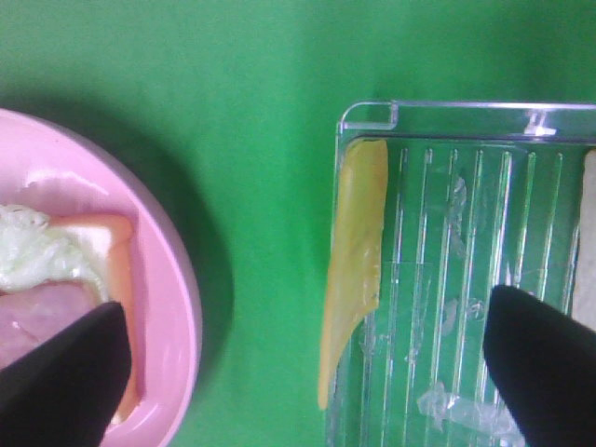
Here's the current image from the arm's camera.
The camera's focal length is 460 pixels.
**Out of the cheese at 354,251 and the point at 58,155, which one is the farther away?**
The point at 58,155.

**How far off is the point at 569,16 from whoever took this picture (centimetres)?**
19.8 centimetres.

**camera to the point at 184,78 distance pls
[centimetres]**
22.8 centimetres.

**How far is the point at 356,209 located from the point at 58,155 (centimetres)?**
16.0 centimetres.

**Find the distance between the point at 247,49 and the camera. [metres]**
0.221 metres.

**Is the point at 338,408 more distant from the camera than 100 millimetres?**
Yes.

